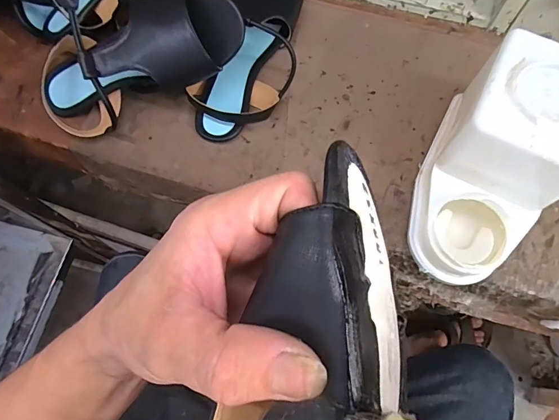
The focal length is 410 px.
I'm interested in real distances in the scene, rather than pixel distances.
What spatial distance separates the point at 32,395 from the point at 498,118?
0.363 m

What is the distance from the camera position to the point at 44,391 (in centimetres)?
21.8

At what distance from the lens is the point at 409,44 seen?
1.591ft

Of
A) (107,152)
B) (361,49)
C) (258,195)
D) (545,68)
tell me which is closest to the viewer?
(258,195)

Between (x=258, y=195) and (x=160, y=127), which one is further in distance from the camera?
(x=160, y=127)

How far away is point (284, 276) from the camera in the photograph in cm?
14.0

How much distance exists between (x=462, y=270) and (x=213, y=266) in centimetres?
27.5

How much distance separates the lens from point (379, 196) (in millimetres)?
419

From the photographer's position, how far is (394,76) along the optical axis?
0.470 meters

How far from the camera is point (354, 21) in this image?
1.625ft

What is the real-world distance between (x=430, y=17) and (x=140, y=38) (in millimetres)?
345

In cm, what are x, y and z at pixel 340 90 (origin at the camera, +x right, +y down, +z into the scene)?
(6.9, -13.6, 46.2)

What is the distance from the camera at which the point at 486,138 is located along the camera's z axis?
0.322 m

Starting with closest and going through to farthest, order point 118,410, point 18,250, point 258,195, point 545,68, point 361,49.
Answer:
point 258,195, point 118,410, point 545,68, point 361,49, point 18,250

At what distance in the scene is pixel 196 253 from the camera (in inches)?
5.90

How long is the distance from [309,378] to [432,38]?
1.564 ft

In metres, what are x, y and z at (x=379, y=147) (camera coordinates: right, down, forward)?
(0.108, -0.068, 0.441)

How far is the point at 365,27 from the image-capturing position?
49.2cm

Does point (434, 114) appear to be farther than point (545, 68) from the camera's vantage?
Yes

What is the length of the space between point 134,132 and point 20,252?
14.25 inches

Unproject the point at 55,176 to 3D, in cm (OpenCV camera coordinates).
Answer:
(-65.7, -9.9, 117.5)

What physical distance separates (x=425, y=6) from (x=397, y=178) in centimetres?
23.0
